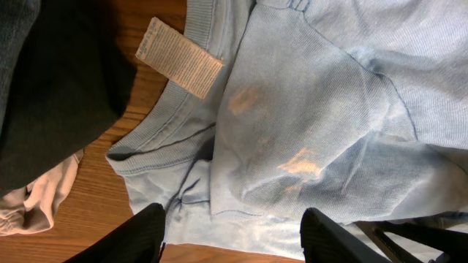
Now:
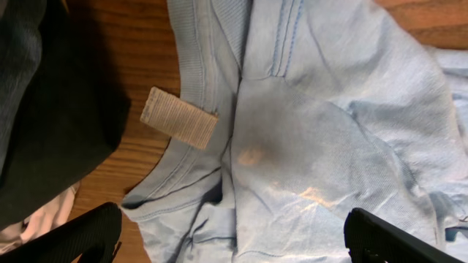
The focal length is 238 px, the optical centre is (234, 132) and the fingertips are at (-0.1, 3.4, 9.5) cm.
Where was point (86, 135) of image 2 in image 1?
[90, 99]
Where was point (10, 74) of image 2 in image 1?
[6, 22]
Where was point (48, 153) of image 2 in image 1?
[50, 115]
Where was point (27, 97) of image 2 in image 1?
[26, 51]
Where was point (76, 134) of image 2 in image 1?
[79, 96]
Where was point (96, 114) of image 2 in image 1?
[100, 77]
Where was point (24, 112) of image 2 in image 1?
[23, 68]
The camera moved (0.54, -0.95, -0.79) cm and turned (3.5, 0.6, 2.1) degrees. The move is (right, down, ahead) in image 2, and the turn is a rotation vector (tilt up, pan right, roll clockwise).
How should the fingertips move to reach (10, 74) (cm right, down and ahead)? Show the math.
In image 1: (6, 22)
Lens distortion: small
Corrected for the turn = (6, 22) rotated by (-3.5, -0.6, -2.1) degrees = (3, 46)
Parallax in y = 46 - 74 = -28 px
Pixels from centre = 46 - 132 = -86 px
Depth = (focal length * move down - pixels from centre * move ahead) / parallax = (238 * (-0.95) - (-86) * (-0.79)) / (-28) = (-226.1 - 67.94) / (-28) = -294.04 / (-28) = 10.5 cm
Right of the camera = (x - centre x) * depth / focal length = (10 - 234) * 10.5 / 238 = -9.9 cm
Down from the camera = (y - centre y) * depth / focal length = (74 - 132) * 10.5 / 238 = -2.6 cm
From the fingertips = (right, down, depth) - fingertips = (-9.9, -2.6, 10.5) - (-0.1, 3.4, 9.5) = (-9.8, -6.0, 1.0) cm
Between the fingers? no
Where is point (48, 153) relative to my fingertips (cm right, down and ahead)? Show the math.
In image 1: (50, 115)
Lens distortion: small
Corrected for the turn = (50, 115) rotated by (-3.5, -0.6, -2.1) degrees = (46, 136)
Parallax in y = 136 - 153 = -17 px
Pixels from centre = 136 - 132 = 4 px
Depth = (focal length * move down - pixels from centre * move ahead) / parallax = (238 * (-0.95) - 4 * (-0.79)) / (-17) = (-226.1 - (-3.16)) / (-17) = -222.94 / (-17) = 13.1 cm
Right of the camera ≈ -10.4 cm
Down from the camera ≈ 1.2 cm
From the fingertips = (right, down, depth) - fingertips = (-10.4, 1.2, 13.1) - (-0.1, 3.4, 9.5) = (-10.3, -2.2, 3.6) cm
Between the fingers? no
